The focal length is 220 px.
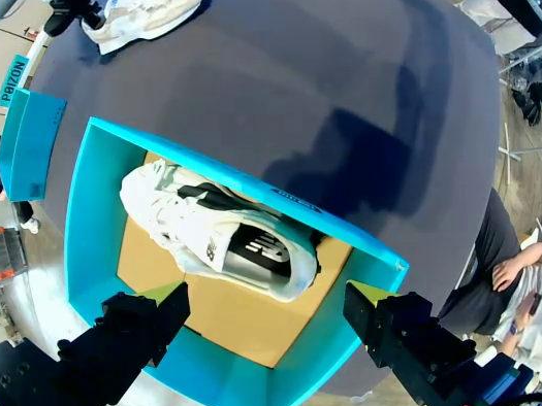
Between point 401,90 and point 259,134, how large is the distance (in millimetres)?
240

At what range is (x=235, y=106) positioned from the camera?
0.986ft

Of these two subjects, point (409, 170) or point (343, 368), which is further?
point (343, 368)

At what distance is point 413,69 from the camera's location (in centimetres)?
26.0

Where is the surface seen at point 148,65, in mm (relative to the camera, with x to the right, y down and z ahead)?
(-240, -271, 315)

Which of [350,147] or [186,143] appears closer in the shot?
[350,147]

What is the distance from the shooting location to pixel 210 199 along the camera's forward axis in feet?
0.769

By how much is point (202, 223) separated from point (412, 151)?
0.304m

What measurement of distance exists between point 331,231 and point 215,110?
0.254 metres

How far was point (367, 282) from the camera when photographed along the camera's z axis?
0.201 meters

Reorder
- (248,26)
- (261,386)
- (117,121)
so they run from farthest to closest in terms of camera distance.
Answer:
1. (117,121)
2. (248,26)
3. (261,386)

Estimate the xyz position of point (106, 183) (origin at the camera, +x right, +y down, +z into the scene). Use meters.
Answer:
(-0.240, -0.028, 0.253)

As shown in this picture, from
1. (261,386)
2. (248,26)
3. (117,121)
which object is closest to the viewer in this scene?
(261,386)

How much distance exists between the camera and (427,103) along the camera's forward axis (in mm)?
263

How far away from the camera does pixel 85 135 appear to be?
18.5 cm

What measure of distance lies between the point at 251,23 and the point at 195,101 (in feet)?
0.588

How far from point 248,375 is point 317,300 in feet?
0.592

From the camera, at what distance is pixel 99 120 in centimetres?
17.9

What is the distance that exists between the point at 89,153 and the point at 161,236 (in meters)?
0.146

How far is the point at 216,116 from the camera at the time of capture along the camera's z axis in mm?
305

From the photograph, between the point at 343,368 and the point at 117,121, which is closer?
the point at 343,368

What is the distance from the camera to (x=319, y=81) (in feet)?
0.930

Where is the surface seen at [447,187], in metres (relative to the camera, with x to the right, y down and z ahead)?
(0.286, -0.025, 0.268)
